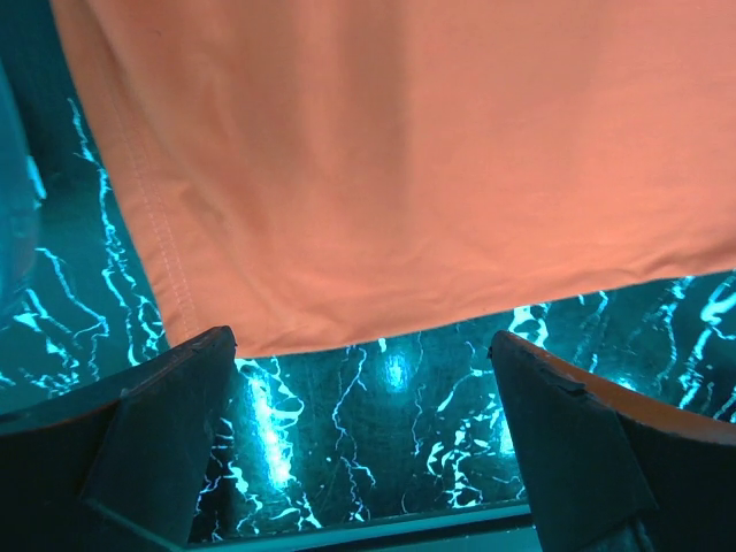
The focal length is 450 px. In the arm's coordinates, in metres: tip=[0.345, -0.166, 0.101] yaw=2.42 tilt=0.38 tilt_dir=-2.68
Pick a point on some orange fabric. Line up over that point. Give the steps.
Orange fabric: pixel (340, 173)
Spot straight below the gripper: (340, 234)
Offset right in the image ≈ 0.001 m
Offset up in the image ≈ 0.031 m
Image right, in the arm's axes = (cos(yaw), sin(yaw)) = (cos(2.42), sin(2.42)) = (-0.751, 0.661)
Image up, in the arm's axes = (-sin(yaw), cos(yaw)) = (-0.661, -0.751)
Move = offset right · image right + offset up · image up = 0.001 · (-0.751, 0.661) + 0.031 · (-0.661, -0.751) = (-0.021, -0.023) m
New position = tip + move = (0.345, -0.166) + (-0.021, -0.023) = (0.324, -0.189) m
Distance to move = √((-0.021)² + (-0.023)²) = 0.031 m
Lined up already (within 0.02 m)? 0.031 ≥ 0.02, so no
